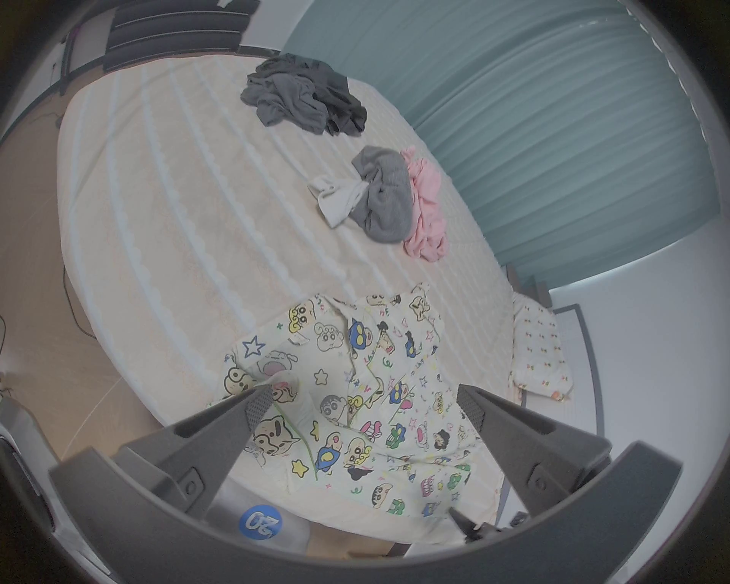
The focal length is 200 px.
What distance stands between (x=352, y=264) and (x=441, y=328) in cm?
25.7

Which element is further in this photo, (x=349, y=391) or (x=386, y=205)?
(x=386, y=205)

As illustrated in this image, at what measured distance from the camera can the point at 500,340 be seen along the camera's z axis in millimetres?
754

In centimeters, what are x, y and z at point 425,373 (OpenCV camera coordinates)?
(12.8, 17.1, 38.2)

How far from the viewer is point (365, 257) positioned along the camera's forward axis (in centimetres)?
37.3

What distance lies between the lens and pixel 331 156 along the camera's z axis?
0.409 m

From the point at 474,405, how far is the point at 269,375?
8.62 inches

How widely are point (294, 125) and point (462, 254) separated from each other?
2.333ft

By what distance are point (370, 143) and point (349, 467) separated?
0.795 m

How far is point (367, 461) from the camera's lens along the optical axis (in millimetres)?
228

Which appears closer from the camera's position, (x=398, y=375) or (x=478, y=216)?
(x=398, y=375)

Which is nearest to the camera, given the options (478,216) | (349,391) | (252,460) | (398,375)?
(252,460)

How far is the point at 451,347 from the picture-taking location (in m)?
0.481

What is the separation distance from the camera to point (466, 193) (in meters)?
1.273

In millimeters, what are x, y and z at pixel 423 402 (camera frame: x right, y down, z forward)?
(121, 225, 359)

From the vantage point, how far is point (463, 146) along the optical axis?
1085mm

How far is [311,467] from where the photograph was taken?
17.6cm

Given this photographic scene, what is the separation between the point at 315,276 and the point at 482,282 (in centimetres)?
77.7

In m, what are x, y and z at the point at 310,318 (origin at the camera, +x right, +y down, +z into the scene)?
(-0.074, 0.038, 0.266)

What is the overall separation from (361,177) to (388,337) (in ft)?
1.242

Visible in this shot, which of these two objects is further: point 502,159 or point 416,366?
point 502,159

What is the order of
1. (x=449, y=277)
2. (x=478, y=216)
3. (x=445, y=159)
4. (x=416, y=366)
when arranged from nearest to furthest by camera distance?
1. (x=416, y=366)
2. (x=449, y=277)
3. (x=445, y=159)
4. (x=478, y=216)

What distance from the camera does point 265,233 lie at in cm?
26.4
